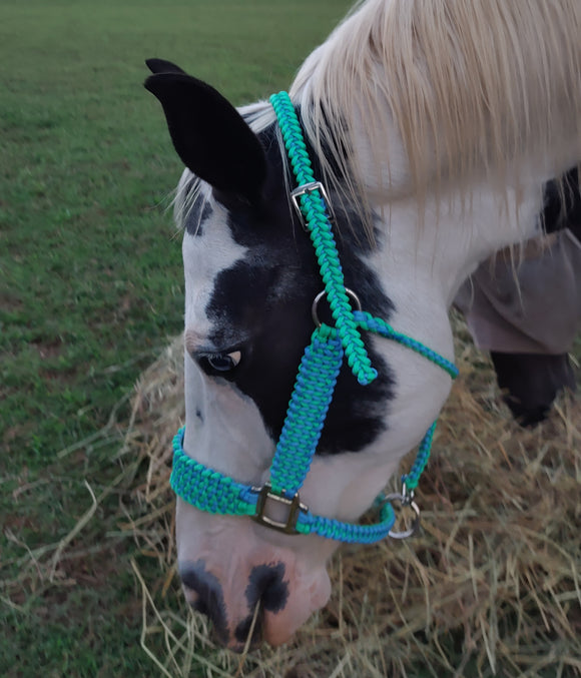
### Please work out how wide the metal ring located at (323,294) is. [centimetres]
About 5.0 centimetres.

### What distance separates the metal ring located at (323,294) from the camera, in centimetres?
About 92.2 centimetres.

